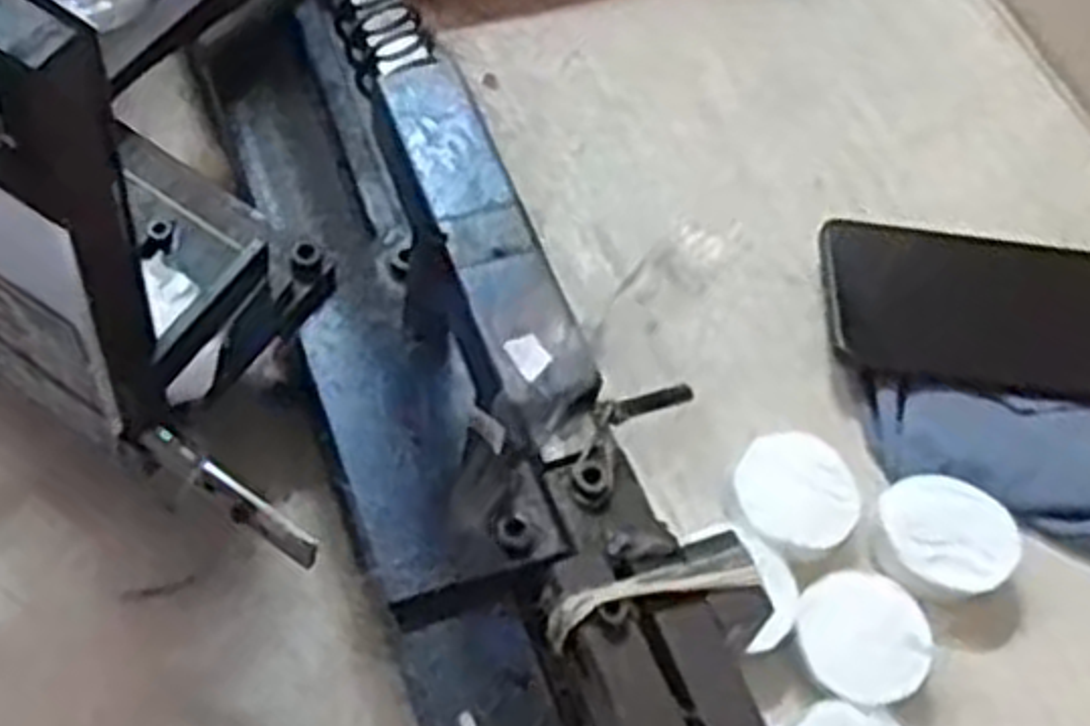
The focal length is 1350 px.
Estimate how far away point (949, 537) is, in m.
0.507
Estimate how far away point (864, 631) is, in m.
0.484
